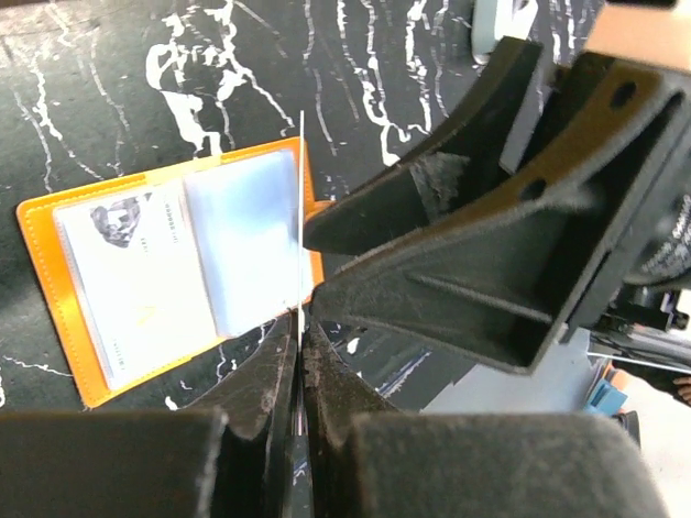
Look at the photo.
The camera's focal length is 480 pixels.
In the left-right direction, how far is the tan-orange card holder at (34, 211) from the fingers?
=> 11.3 cm to the left
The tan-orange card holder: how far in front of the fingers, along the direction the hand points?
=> ~6.4 cm
